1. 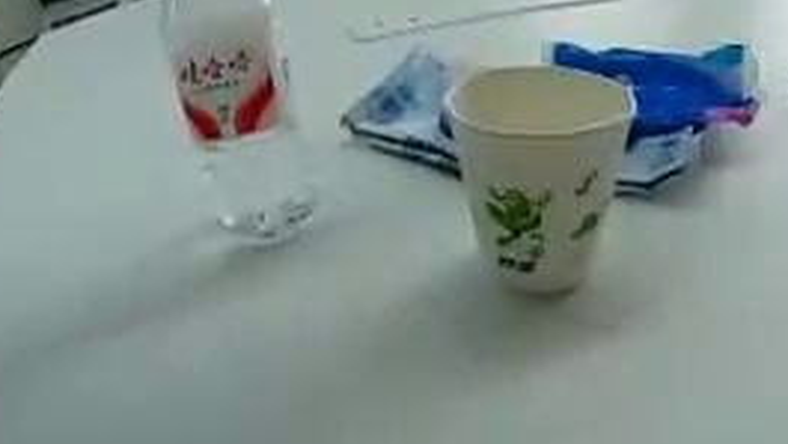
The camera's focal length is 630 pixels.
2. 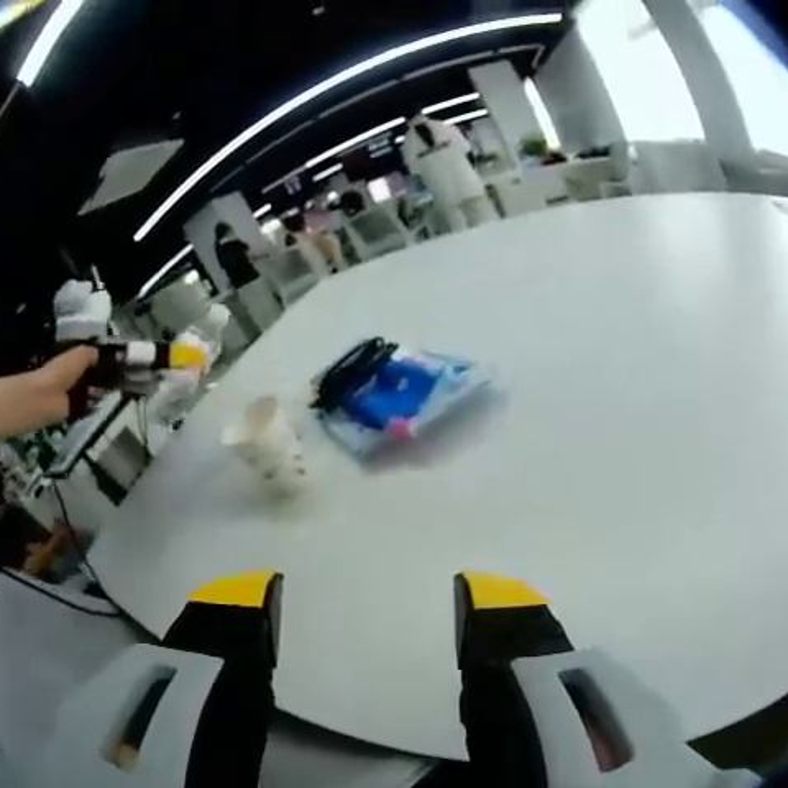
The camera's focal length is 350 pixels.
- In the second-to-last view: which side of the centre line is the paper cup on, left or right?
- right
